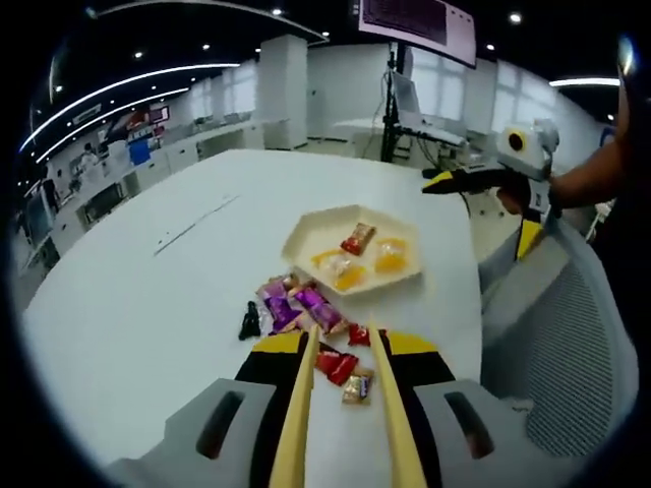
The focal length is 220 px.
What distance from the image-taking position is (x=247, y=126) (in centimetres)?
250.9

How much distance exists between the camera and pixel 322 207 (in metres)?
0.473

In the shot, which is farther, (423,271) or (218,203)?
(218,203)

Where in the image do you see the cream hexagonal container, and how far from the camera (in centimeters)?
(304, 236), 36.3 centimeters

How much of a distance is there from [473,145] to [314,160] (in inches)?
155.55

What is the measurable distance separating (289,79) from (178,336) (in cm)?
452.9

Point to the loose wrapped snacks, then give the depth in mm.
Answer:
[319, 309], 236 mm

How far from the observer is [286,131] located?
3.747m

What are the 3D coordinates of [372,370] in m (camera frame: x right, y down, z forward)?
(0.031, 0.132, 0.189)

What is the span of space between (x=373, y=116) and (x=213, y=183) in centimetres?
430.8

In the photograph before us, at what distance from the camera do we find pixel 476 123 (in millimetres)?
3238

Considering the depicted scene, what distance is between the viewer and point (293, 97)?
353.4 centimetres

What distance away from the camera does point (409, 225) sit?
36.1 cm

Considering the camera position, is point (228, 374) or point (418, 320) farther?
point (418, 320)

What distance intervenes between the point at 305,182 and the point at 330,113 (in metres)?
4.543

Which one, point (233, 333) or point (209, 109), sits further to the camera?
point (209, 109)

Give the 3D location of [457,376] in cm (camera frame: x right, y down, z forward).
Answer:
(12.7, 15.0, 17.7)

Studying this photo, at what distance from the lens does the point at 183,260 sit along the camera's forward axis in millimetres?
314

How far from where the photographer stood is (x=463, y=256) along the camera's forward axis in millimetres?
345
